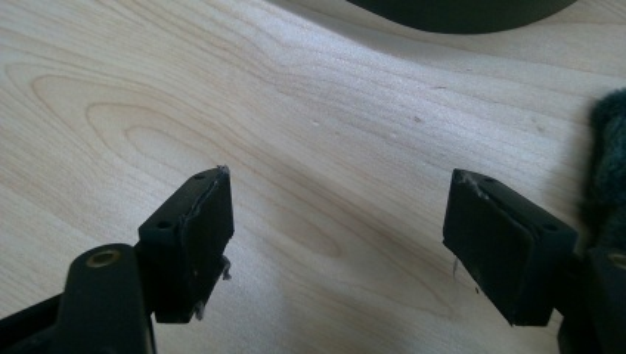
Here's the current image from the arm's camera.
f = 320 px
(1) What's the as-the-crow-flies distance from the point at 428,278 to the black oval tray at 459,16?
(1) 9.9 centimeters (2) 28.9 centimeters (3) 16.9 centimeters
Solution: 1
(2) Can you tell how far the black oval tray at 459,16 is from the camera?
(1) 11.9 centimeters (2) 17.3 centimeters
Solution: 1
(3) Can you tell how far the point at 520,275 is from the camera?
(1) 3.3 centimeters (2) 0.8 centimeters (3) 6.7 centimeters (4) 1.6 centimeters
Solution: 3
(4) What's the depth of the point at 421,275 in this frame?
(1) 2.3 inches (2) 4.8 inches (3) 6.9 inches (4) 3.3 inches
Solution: 2
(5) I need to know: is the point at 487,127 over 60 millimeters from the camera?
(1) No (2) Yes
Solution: 2
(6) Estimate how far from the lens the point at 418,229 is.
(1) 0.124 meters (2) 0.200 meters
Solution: 1
